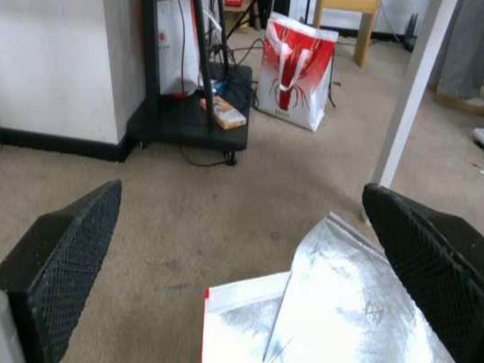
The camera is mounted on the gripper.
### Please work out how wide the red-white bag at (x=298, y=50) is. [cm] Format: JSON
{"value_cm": 29.0}

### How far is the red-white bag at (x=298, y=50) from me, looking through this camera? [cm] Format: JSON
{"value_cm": 116.4}

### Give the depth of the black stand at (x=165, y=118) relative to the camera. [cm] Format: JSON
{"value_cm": 106.1}

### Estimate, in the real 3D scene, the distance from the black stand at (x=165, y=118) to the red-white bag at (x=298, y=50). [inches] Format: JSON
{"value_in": 22.3}

